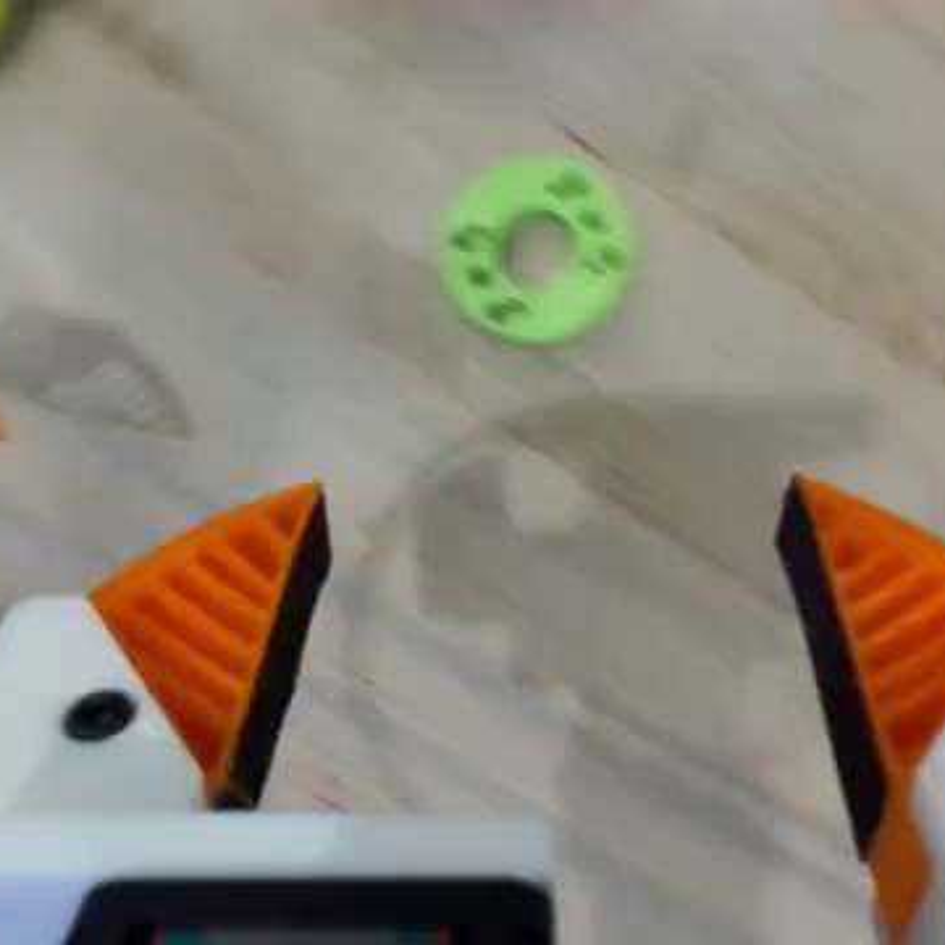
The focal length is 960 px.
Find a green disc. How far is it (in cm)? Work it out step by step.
Pixel: (531, 187)
Opposite edges: (442, 252), (633, 252)
Size in the image = 633 - 442 = 191 px
Real size: about 8.9 cm
Distance = focal length * real size / size in the image = 960 * 8.9 / 191 = 44.7 cm
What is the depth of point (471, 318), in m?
0.46
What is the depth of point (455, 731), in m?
0.47
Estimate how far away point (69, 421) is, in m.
0.46
